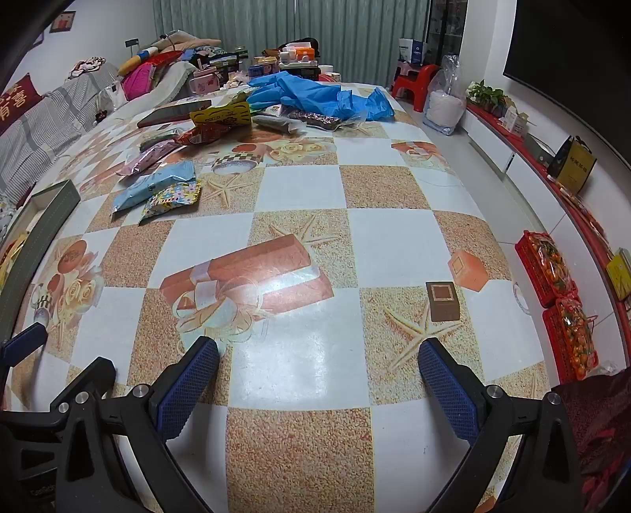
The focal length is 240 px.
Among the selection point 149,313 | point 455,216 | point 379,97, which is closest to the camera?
point 149,313

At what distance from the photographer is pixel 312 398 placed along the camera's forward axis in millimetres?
99

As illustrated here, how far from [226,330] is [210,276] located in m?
0.037

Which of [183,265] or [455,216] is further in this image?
[455,216]

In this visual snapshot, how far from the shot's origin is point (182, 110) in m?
0.325

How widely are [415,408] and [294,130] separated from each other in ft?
0.940

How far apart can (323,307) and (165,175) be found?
189 mm

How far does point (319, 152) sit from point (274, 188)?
71 millimetres

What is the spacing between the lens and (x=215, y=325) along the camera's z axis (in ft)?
0.387

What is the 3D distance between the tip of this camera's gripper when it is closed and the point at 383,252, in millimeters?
63

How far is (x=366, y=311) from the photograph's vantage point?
124 millimetres

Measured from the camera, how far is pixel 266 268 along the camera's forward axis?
139 millimetres

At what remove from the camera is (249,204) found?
0.171 meters

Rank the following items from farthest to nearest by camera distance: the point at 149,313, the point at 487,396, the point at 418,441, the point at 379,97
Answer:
the point at 379,97 > the point at 149,313 > the point at 418,441 > the point at 487,396

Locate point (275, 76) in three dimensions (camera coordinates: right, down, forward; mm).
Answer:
(-64, -286, 272)

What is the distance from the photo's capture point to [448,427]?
8.7 centimetres

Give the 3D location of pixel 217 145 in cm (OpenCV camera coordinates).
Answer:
(-11.4, -14.1, 23.4)

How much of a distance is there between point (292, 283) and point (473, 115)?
2.091m

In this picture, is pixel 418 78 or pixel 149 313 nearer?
pixel 149 313

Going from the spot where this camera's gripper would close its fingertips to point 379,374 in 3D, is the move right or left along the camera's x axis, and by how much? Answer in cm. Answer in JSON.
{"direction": "right", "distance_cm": 2.8}

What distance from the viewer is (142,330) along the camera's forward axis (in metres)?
0.113

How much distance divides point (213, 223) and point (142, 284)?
6.7 cm

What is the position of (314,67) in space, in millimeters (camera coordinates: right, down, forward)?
(-17, -817, 730)

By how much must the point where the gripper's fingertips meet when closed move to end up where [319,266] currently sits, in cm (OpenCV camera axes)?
(-0.1, -3.9, 1.1)

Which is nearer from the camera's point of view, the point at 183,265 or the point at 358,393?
the point at 358,393

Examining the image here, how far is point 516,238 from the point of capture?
36.95 inches

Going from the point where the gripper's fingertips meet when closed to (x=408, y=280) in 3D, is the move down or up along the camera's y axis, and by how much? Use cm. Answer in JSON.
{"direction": "up", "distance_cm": 3.1}
